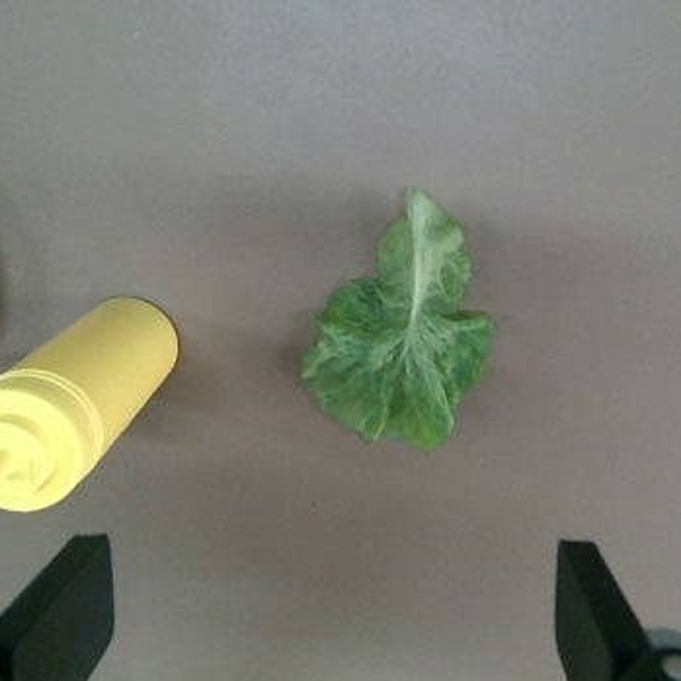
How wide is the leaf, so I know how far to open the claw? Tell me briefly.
0.108 m, roughly.
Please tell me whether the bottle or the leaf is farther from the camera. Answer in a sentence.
The leaf lies farther out.
